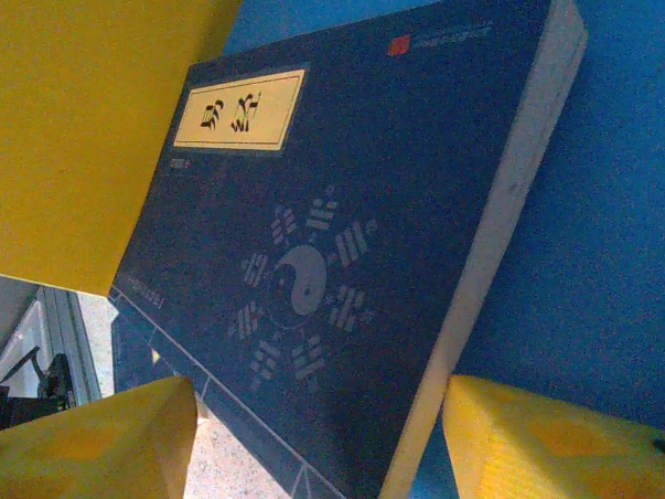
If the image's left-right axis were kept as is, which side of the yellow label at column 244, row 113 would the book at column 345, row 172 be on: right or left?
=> right
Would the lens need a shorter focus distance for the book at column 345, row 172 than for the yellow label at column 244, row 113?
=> yes
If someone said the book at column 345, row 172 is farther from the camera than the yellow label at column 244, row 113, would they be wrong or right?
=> wrong
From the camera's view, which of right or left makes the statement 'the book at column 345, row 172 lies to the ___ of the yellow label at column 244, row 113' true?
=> right
